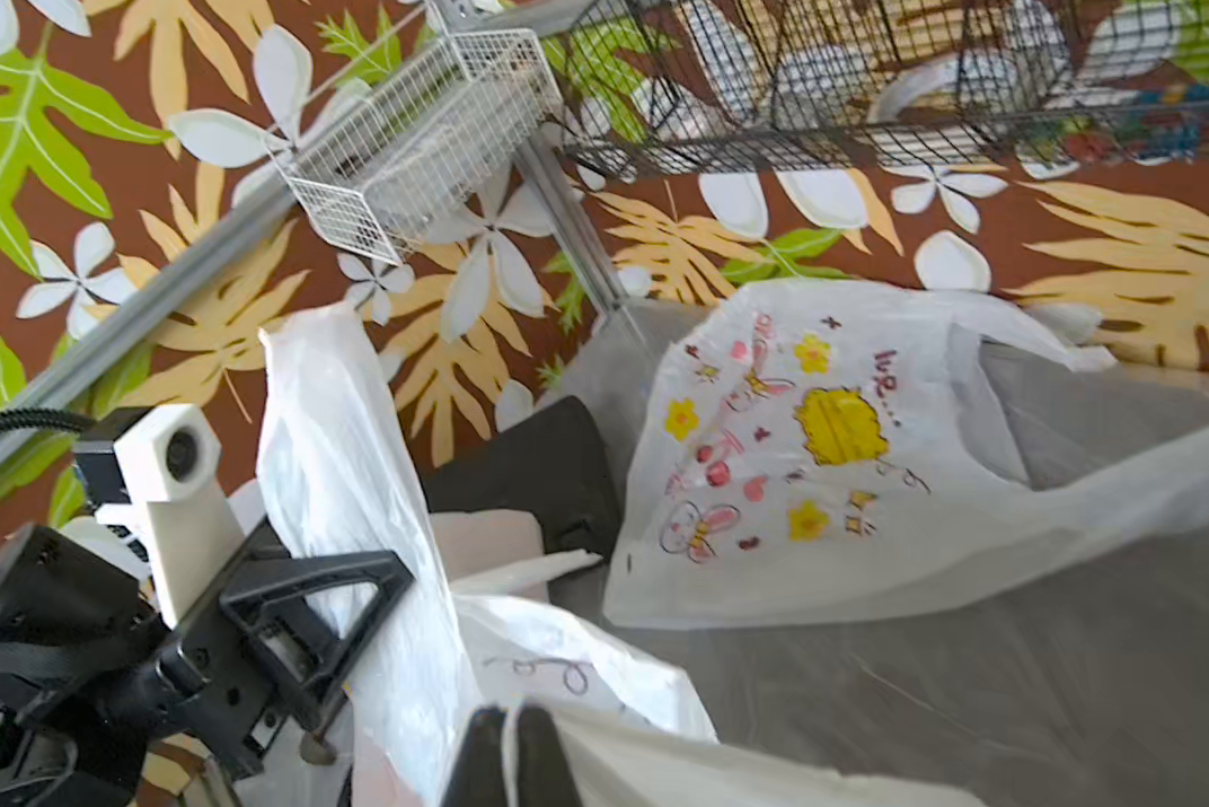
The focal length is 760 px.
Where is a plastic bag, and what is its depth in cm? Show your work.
Pixel: (827, 476)
Edges: (916, 291), (926, 610)
Size in pixels = √((926 - 916)² + (610 - 291)²) = 319 px
True size ≈ 27.2 cm
Distance = focal length × true size / size in pixels = 760 × 27.2 / 319 = 64.8 cm
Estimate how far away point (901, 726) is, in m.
0.506
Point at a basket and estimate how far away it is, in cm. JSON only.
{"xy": [435, 129], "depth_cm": 80.2}
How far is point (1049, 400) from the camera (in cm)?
61.7
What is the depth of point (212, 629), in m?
0.311
